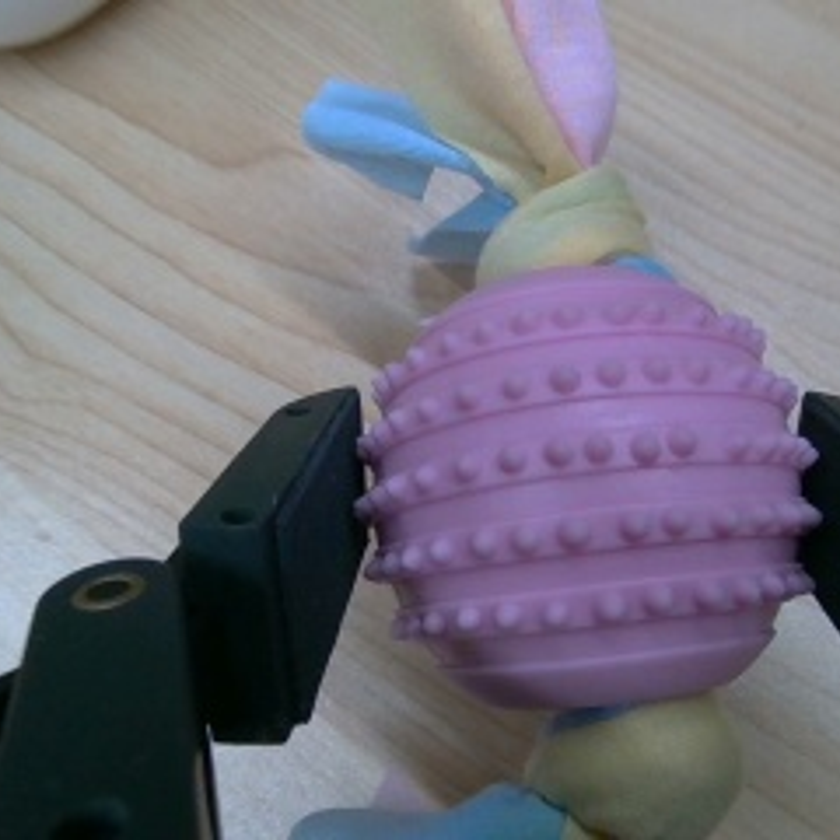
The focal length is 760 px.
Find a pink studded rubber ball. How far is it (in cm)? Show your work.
Pixel: (586, 509)
Edge pixels: (576, 271), (600, 705)
Apparent span = √((600 - 576)² + (705 - 271)²) = 435 px
Physical span ≈ 4.6 cm
Distance from the camera = focal length × physical span / apparent span = 760 × 4.6 / 435 = 8.0 cm
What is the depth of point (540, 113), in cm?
9.6
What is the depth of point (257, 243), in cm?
15.7
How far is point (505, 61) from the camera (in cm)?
9.4
